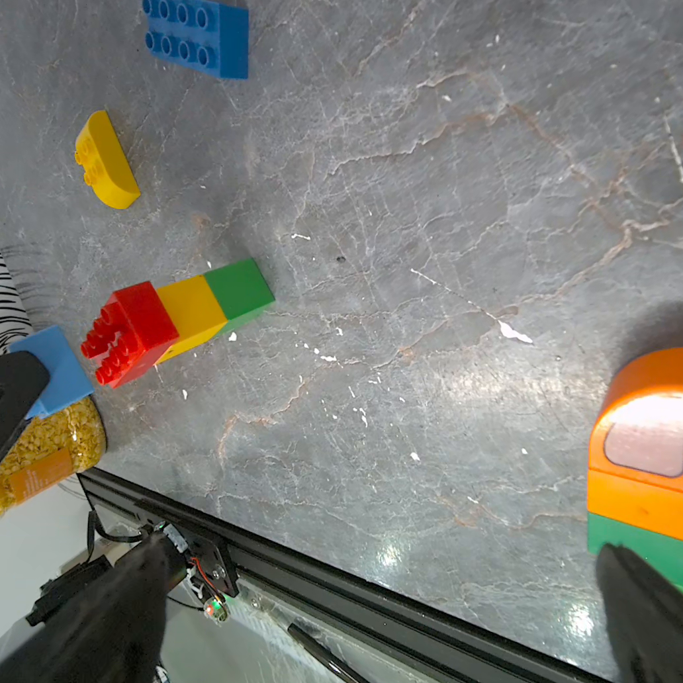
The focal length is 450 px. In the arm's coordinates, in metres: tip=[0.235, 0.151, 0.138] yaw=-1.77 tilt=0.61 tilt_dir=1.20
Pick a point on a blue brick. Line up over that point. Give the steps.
Blue brick: pixel (200, 30)
Spot straight below the gripper: (558, 348)
Error right in the picture ≈ -0.193 m
Error up in the picture ≈ 0.129 m
Picture right, in the arm's axes = (cos(yaw), sin(yaw)) = (cos(-1.77), sin(-1.77)) = (-0.198, -0.980)
Picture up, in the arm's axes = (-sin(yaw), cos(yaw)) = (0.980, -0.198)
Move = error right × picture right + error up × picture up = -0.193 × (-0.198, -0.980) + 0.129 × (0.980, -0.198) = (0.165, 0.164) m
Target = tip + move = (0.235, 0.151) + (0.165, 0.164) = (0.400, 0.315) m
Distance to move = √(0.165² + 0.164²) = 0.233 m
Lined up already (within 0.02 m)? 0.233 ≥ 0.02, so no
